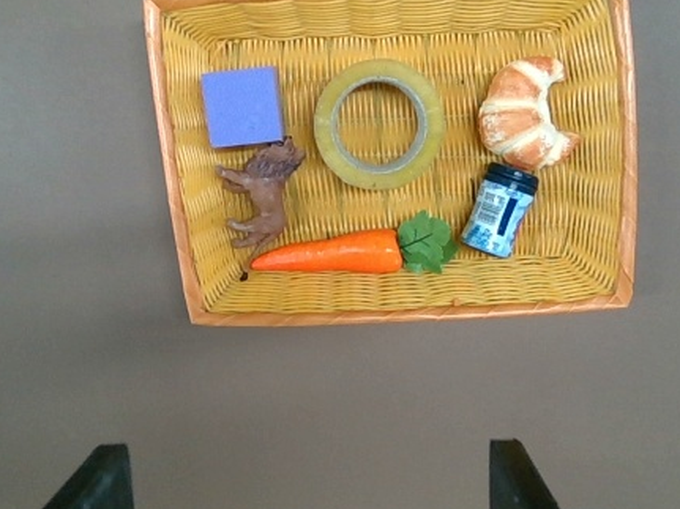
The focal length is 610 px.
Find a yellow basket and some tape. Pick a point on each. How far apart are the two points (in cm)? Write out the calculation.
Yellow basket: pixel (452, 26), depth ≈ 54.1 cm
Tape: pixel (368, 175), depth ≈ 53.1 cm
Offset in the image plane ≈ 15.4 cm
Depth offset = 54.1 - 53.1 = 1.0 cm
Distance = √(offset in the image plane² + depth offset²) = √(15.4² + 1.0²) = 15.4 cm
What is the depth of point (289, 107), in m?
0.566
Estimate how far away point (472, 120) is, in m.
0.567
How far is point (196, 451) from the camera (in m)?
0.628
